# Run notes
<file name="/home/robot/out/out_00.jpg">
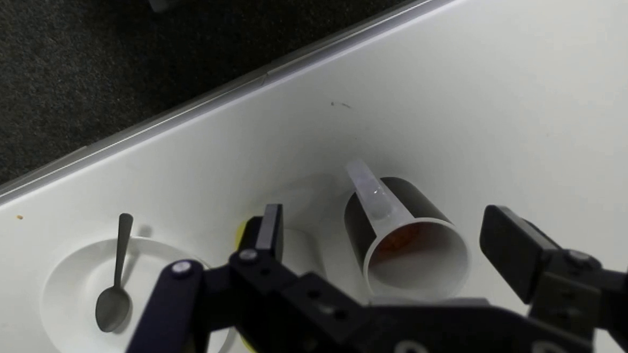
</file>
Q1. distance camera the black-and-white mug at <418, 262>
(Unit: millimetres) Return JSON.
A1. {"answer_mm": 353}

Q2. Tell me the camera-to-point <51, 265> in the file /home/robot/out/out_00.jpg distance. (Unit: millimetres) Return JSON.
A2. {"answer_mm": 368}

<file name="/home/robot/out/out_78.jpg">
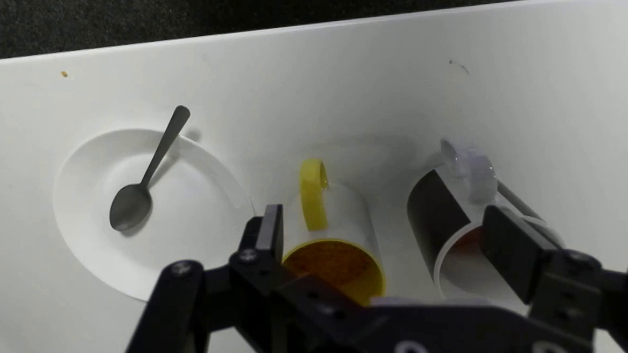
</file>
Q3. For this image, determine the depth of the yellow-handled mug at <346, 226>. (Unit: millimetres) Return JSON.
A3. {"answer_mm": 270}

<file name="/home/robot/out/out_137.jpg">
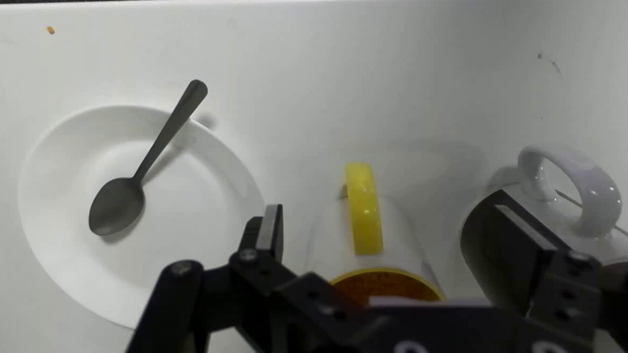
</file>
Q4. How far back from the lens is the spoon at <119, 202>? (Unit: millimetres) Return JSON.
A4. {"answer_mm": 262}

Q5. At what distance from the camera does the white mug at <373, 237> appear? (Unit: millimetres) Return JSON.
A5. {"answer_mm": 190}

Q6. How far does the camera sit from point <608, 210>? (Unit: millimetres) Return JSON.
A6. {"answer_mm": 179}

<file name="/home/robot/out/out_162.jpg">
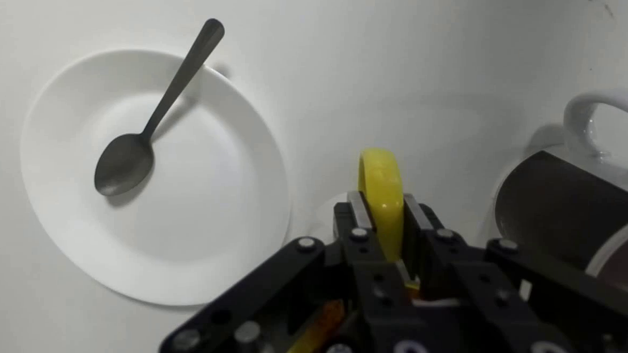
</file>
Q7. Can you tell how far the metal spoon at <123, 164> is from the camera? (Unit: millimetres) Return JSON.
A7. {"answer_mm": 244}

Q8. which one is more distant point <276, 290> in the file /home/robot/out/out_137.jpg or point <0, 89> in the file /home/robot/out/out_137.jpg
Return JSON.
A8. {"answer": "point <0, 89> in the file /home/robot/out/out_137.jpg"}

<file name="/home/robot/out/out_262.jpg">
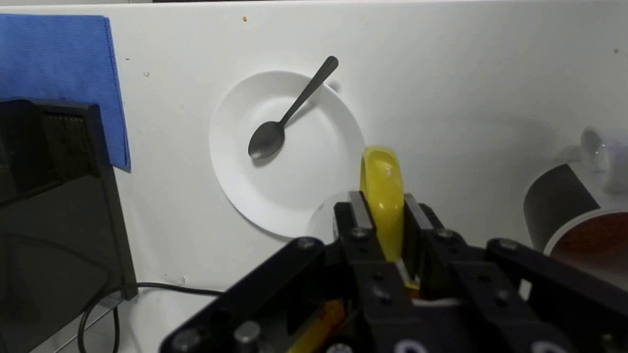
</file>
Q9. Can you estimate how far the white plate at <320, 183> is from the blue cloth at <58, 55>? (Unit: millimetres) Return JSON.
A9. {"answer_mm": 388}

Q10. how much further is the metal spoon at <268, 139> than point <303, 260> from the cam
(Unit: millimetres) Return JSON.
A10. {"answer_mm": 275}

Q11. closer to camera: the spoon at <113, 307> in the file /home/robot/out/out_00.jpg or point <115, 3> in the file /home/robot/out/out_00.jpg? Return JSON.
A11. {"answer": "spoon at <113, 307> in the file /home/robot/out/out_00.jpg"}

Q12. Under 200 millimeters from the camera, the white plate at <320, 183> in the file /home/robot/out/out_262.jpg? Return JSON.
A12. {"answer": false}

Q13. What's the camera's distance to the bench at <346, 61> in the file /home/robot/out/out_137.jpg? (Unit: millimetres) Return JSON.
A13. {"answer_mm": 239}

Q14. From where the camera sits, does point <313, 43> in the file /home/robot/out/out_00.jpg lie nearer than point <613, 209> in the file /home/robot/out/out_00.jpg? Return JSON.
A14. {"answer": false}

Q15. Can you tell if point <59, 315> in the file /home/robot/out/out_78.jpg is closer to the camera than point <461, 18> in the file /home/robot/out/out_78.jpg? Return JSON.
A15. {"answer": false}

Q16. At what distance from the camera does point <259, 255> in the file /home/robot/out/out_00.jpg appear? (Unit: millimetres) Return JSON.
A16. {"answer_mm": 114}

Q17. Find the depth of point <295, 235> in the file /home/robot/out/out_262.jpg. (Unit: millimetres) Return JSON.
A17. {"answer_mm": 422}

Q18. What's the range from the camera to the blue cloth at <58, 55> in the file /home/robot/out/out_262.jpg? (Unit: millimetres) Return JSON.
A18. {"answer_mm": 475}

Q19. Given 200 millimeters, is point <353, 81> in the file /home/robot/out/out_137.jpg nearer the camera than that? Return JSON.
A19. {"answer": false}

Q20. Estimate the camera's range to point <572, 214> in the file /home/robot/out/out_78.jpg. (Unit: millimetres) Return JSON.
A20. {"answer_mm": 340}

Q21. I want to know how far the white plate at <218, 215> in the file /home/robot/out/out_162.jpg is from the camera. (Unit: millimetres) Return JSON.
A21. {"answer_mm": 267}

